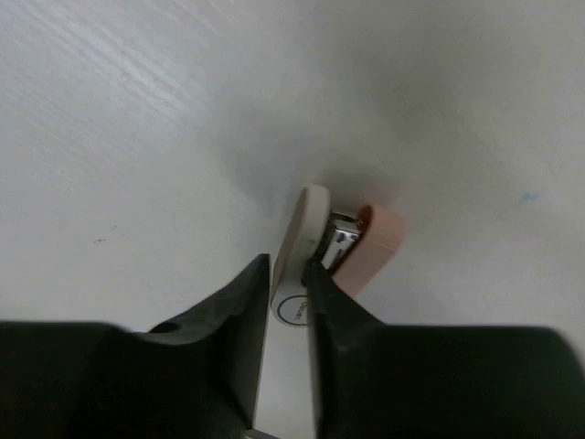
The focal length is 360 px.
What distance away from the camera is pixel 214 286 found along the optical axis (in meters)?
0.186

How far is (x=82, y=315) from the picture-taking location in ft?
0.660

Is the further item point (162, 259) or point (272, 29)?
point (162, 259)

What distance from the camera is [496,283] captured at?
18.3 centimetres

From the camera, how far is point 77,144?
139 millimetres

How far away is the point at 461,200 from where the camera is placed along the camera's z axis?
0.504ft

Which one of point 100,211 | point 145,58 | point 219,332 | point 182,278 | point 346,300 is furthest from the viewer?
point 182,278

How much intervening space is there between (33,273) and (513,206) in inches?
9.21

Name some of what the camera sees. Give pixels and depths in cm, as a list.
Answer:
- small stapler (306, 215): 13.6 cm

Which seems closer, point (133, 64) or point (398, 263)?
point (133, 64)

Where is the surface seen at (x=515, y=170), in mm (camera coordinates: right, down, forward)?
(87, -19, 144)

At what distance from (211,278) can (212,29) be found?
115 millimetres

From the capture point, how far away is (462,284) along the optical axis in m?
0.184

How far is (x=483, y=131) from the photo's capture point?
135 mm

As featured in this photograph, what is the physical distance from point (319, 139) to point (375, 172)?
0.089 ft

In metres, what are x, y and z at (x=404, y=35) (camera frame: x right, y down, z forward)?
(0.034, -0.059, 0.116)

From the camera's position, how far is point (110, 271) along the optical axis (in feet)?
0.592
